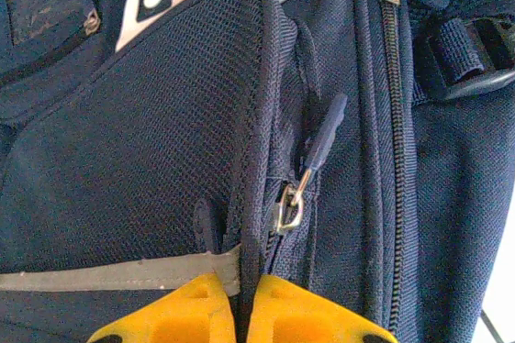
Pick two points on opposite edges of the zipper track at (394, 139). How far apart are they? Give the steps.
Real size ≈ 11.0 cm
Endpoints: (391, 3), (398, 319)
Size in the image = √((398 − 391)² + (319 − 3)²) = 316 px
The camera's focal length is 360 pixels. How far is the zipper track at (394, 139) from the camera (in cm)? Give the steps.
Distance = focal length × real size ÷ size in the image = 360 × 11.0 ÷ 316 = 12.5 cm
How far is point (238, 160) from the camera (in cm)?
10.1
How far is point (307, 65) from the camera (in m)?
0.122
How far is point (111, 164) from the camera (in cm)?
14.7
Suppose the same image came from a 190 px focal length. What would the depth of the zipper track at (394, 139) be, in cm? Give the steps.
Distance = focal length × real size ÷ size in the image = 190 × 11.0 ÷ 316 = 6.6 cm
